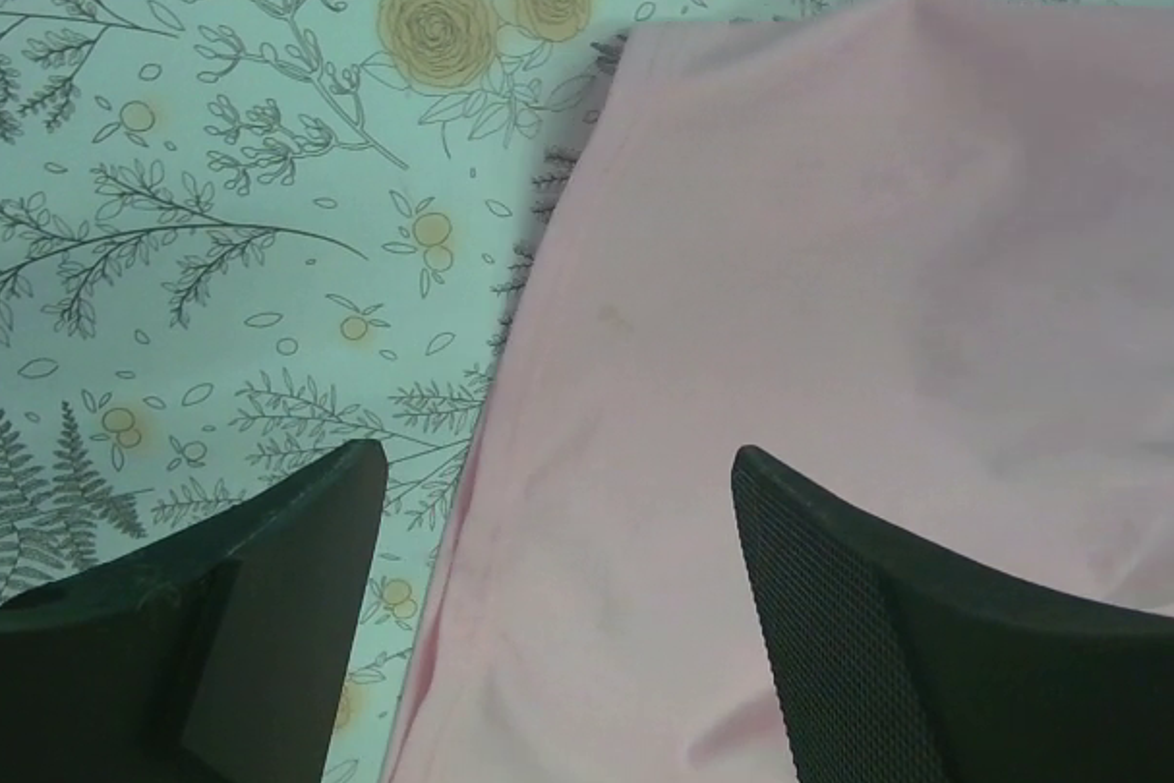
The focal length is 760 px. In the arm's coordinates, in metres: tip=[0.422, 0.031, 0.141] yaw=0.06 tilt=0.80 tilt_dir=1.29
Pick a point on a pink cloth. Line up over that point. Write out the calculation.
Pink cloth: pixel (873, 244)
Where the gripper would land: (440, 372)
Gap right in the image ≈ 0.180 m
Gap up in the image ≈ 0.046 m
Image right, in the arm's axes = (cos(yaw), sin(yaw)) = (cos(0.06), sin(0.06)) = (0.998, 0.060)
Image up, in the arm's axes = (-sin(yaw), cos(yaw)) = (-0.060, 0.998)
Move = gap right · image right + gap up · image up = 0.180 · (0.998, 0.060) + 0.046 · (-0.060, 0.998) = (0.177, 0.057) m
Target = tip + move = (0.422, 0.031) + (0.177, 0.057) = (0.599, 0.088) m
Distance to move = √(0.177² + 0.057²) = 0.186 m
Lined up already (within 0.02 m)? 0.186 ≥ 0.02, so no
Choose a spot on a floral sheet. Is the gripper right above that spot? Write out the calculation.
Floral sheet: pixel (271, 134)
Where the gripper would land: (440, 372)
Gap right in the image ≈ -0.052 m
Gap up in the image ≈ 0.078 m
Image right, in the arm's axes = (cos(yaw), sin(yaw)) = (cos(0.06), sin(0.06)) = (0.998, 0.060)
Image up, in the arm's axes = (-sin(yaw), cos(yaw)) = (-0.060, 0.998)
Move = gap right · image right + gap up · image up = -0.052 · (0.998, 0.060) + 0.078 · (-0.060, 0.998) = (-0.057, 0.075) m
Target = tip + move = (0.422, 0.031) + (-0.057, 0.075) = (0.365, 0.106) m
Distance to move = √((-0.057)² + 0.075²) = 0.094 m
Lined up (within 0.02 m)? 0.094 ≥ 0.02, so no
